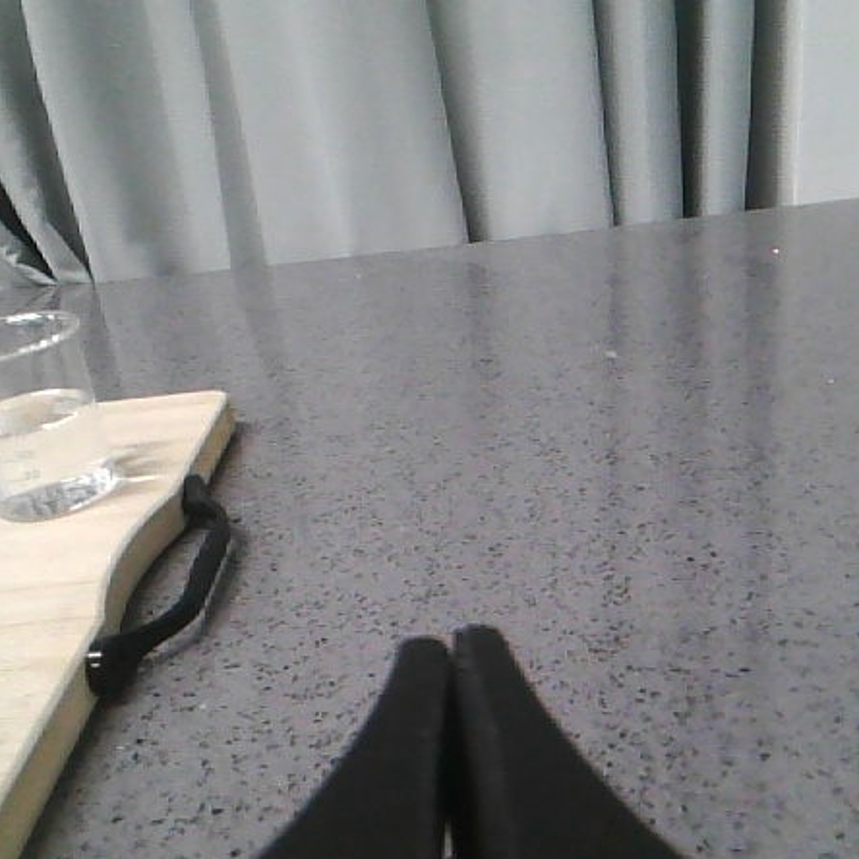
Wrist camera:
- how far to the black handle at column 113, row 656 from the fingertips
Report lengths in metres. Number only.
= 0.171
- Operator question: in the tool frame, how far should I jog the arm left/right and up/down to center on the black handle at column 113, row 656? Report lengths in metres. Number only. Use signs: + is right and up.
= (-0.091, -0.074)
